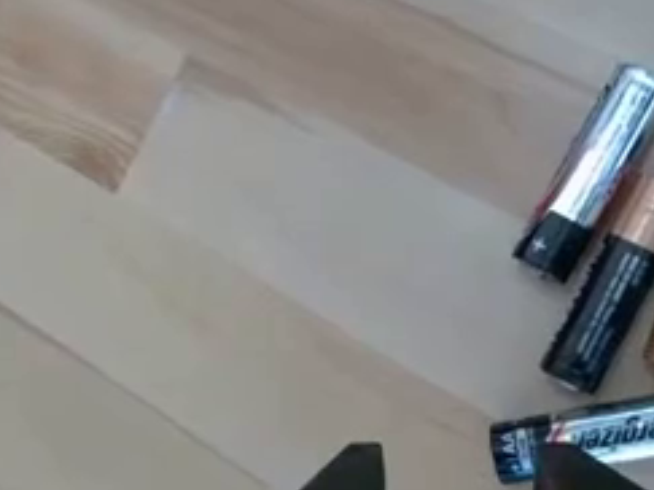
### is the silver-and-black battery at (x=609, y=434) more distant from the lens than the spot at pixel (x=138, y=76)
no

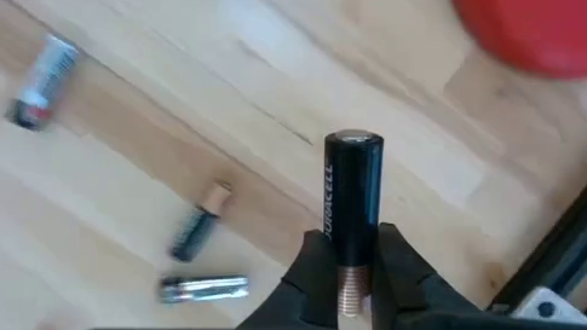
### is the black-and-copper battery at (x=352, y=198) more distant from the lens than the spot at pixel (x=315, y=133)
no

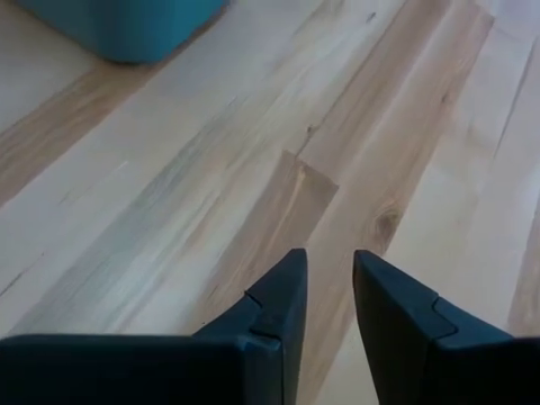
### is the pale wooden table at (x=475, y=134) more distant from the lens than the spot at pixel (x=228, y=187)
yes

